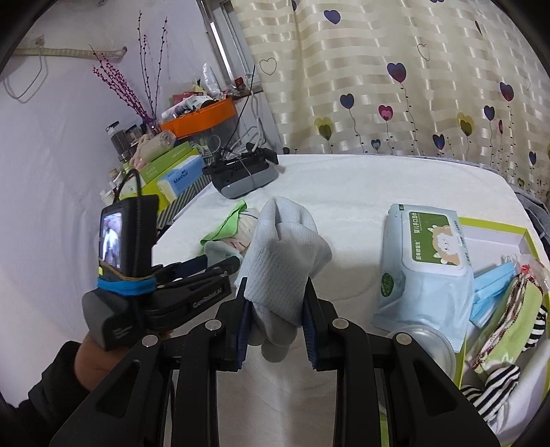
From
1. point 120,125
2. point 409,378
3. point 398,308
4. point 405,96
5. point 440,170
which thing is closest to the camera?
point 409,378

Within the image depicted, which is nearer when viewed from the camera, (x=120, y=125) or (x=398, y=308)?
(x=398, y=308)

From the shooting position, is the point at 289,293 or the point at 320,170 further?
the point at 320,170

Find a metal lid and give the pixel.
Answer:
(426, 347)

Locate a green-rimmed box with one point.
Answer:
(495,227)

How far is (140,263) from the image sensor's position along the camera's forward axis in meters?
0.127

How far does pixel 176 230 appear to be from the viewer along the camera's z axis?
0.424 meters

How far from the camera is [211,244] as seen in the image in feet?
0.872

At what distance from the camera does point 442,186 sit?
0.958 ft

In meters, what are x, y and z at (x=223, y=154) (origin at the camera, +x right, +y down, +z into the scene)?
(-0.110, -0.168, 0.441)

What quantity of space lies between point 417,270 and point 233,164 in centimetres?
39.5

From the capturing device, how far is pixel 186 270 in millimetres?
239

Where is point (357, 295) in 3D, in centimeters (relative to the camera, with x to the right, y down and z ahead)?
(9.2, 7.1, 21.2)

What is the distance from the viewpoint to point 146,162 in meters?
0.589

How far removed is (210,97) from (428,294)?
0.847 metres

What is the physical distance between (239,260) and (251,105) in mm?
681

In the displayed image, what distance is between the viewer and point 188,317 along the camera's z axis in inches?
5.57

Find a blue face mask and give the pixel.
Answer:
(492, 289)

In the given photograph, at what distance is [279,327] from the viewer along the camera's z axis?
9.6 cm

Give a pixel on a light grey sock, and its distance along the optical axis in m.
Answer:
(285, 248), 0.099 m

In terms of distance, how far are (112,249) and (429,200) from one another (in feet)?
1.361
